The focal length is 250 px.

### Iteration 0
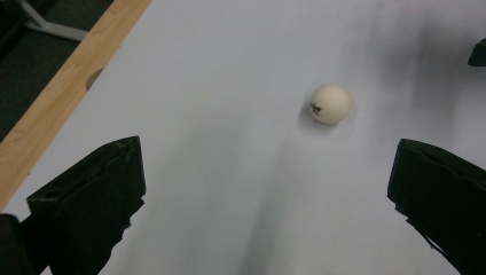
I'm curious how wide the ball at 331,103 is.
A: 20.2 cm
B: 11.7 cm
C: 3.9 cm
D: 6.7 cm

C


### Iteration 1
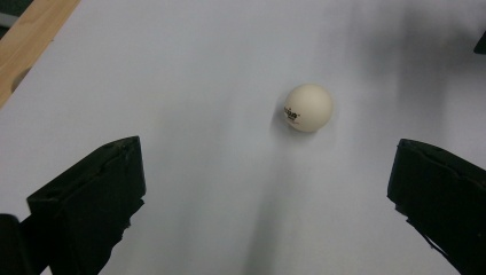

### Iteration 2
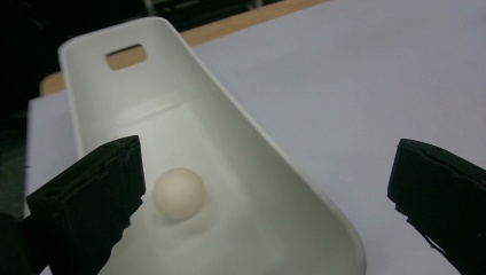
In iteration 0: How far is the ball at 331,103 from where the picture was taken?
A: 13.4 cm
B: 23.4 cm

B

